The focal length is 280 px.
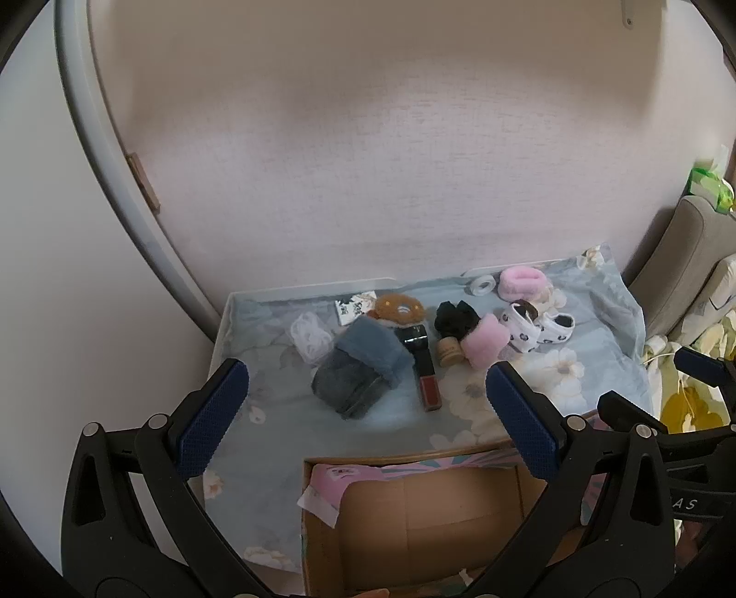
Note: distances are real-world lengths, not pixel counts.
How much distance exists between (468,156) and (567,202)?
190 millimetres

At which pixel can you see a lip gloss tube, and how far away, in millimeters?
[425, 377], 363 millimeters

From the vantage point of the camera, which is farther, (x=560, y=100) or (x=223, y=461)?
(x=223, y=461)

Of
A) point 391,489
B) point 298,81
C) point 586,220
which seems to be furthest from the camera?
point 586,220

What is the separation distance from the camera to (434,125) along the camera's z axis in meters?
0.262

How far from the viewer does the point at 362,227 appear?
356 millimetres

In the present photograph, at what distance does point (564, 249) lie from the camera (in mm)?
400

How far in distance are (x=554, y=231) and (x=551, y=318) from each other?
0.138 meters

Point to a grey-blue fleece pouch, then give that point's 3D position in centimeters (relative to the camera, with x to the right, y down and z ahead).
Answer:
(357, 368), at (-1.6, 9.3, 34.5)

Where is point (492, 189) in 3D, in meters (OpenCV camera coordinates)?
(0.159, -0.135, 0.323)

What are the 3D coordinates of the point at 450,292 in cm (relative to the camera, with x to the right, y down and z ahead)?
(13.3, -0.2, 45.6)

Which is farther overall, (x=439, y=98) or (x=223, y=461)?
(x=223, y=461)

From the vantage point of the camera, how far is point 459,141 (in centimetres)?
27.6

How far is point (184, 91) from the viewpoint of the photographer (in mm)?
193

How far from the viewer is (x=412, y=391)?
372 millimetres

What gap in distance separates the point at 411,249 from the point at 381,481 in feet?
1.013

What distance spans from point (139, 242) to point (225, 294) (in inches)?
6.90

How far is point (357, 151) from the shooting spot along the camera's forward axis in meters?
0.281

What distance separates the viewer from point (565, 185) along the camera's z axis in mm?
315
